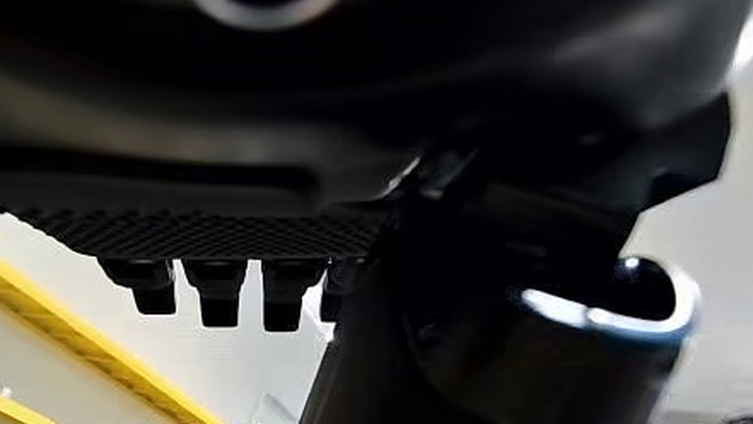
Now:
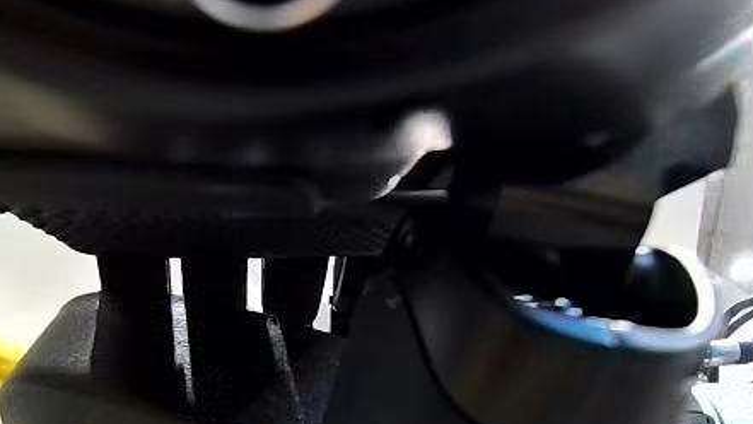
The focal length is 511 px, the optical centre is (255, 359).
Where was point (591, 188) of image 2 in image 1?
on the gripper
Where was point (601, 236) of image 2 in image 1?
on the gripper
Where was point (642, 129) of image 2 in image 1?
on the gripper
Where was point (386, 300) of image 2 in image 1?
on the gripper
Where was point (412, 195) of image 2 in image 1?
on the gripper
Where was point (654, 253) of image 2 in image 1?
on the gripper
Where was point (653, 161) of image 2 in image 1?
on the gripper
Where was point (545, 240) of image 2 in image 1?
on the gripper
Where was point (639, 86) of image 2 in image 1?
on the gripper
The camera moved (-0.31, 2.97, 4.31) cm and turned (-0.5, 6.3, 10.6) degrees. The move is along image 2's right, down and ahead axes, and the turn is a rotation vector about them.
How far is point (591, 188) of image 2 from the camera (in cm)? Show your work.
Same point in image 1: it moves with the camera, so can't triangulate
Depth by eye ≈ 6.6 cm
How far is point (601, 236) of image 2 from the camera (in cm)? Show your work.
Same point in image 1: it moves with the camera, so can't triangulate
Depth by eye ≈ 6.9 cm
